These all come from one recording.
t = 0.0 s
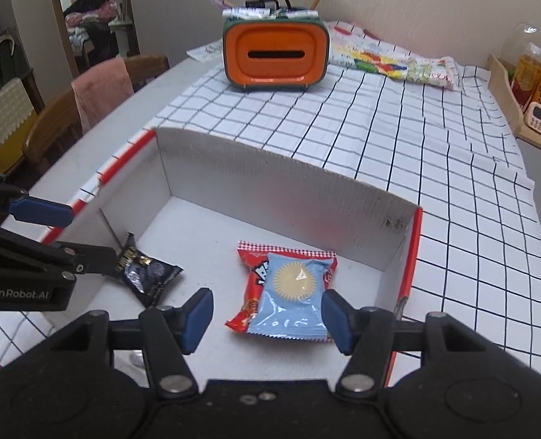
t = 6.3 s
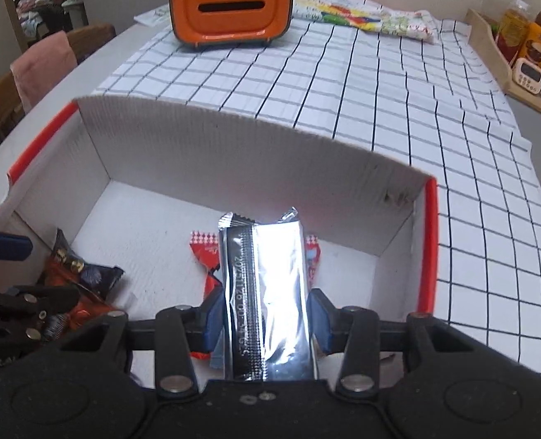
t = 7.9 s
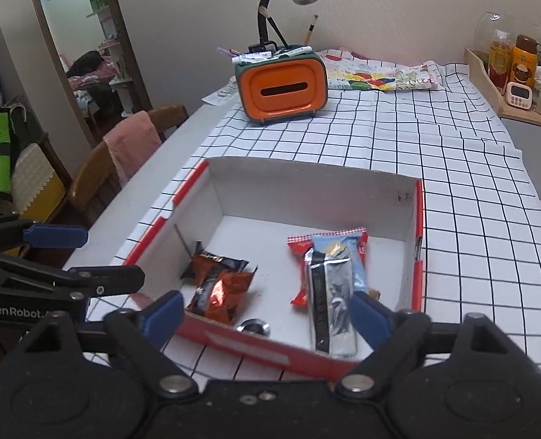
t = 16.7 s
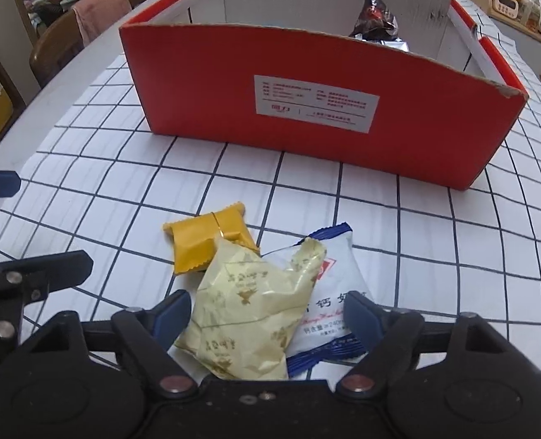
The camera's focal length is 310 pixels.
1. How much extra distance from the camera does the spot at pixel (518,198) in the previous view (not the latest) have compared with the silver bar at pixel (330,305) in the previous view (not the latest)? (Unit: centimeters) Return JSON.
{"result_cm": 11.0}
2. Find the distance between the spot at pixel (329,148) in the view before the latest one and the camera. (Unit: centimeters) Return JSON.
{"result_cm": 58.1}
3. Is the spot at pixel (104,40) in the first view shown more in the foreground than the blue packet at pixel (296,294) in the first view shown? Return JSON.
{"result": false}
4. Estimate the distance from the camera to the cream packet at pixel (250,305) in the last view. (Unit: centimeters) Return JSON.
{"result_cm": 12.5}
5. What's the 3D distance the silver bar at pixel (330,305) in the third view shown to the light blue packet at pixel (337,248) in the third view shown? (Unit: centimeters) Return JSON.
{"result_cm": 6.9}
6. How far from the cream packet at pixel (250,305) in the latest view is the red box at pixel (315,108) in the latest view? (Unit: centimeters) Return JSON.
{"result_cm": 13.8}
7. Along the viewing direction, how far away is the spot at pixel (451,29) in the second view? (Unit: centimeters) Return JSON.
{"result_cm": 58.7}
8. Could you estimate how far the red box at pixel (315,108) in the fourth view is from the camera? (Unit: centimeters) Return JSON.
{"result_cm": 19.6}
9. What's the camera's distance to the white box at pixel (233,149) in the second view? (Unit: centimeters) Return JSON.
{"result_cm": 21.3}
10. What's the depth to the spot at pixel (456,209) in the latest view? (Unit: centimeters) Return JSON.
{"result_cm": 21.7}
